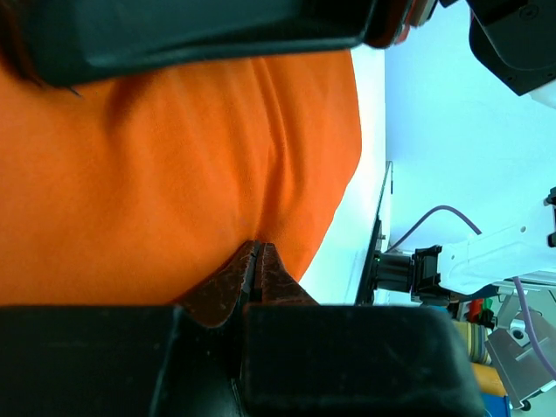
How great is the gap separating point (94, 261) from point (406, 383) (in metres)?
0.073

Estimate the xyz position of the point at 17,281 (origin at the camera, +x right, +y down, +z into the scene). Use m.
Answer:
(-0.050, 0.014, 0.064)

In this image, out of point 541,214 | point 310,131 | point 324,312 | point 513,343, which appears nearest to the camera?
point 324,312

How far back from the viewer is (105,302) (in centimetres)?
8.2

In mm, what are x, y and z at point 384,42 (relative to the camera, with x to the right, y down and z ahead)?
(30, -47, 98)

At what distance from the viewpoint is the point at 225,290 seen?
91mm

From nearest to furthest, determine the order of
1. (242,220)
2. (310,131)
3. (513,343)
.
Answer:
(242,220), (310,131), (513,343)

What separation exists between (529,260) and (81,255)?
448 millimetres

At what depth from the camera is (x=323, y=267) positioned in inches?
12.18

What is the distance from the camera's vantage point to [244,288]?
0.093 m

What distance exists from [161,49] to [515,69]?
0.191 m

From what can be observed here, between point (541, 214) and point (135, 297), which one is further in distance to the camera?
point (541, 214)

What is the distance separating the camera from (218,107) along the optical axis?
120 millimetres

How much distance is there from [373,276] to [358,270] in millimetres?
95

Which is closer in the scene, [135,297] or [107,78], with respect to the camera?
[107,78]

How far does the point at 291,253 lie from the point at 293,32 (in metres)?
0.106

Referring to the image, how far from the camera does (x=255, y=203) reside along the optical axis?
0.480 ft

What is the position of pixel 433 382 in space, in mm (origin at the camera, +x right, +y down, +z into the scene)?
(14, 15, 30)

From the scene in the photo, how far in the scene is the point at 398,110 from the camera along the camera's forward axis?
0.695m

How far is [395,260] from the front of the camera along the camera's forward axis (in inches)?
22.96

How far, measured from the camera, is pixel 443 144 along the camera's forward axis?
71.5 centimetres

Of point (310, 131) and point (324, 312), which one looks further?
point (310, 131)

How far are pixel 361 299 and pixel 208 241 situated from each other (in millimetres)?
448
